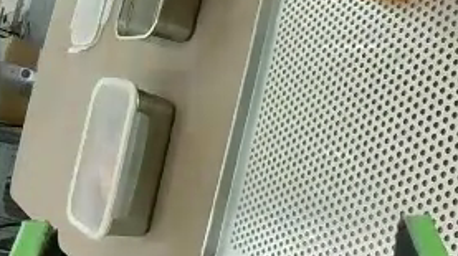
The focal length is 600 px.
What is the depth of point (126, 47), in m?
0.87
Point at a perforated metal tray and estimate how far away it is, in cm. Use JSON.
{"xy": [386, 106], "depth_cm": 44.0}
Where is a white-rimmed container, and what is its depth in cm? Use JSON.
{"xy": [121, 154], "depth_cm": 65.8}
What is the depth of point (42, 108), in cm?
114.8
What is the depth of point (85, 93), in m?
0.96
